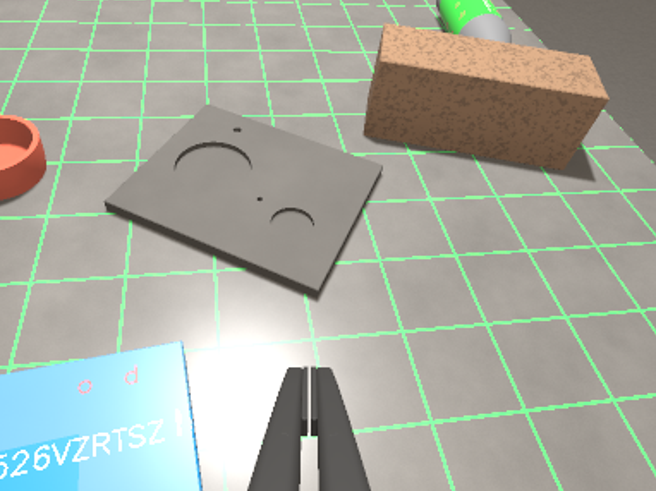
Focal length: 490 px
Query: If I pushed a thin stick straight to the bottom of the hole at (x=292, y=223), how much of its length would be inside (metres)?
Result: 0.003 meters.
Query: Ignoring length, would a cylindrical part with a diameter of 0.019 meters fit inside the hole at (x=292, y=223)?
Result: Yes.
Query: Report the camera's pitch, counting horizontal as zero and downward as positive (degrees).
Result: 49 deg.
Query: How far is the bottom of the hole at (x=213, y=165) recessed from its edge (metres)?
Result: 0.004 meters.
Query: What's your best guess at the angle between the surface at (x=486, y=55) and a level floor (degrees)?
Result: 0 deg.
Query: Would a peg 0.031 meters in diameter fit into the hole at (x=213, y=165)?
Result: Yes.
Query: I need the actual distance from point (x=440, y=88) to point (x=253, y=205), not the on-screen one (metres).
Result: 0.157 meters.
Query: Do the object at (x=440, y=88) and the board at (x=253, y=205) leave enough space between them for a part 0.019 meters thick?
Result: Yes.
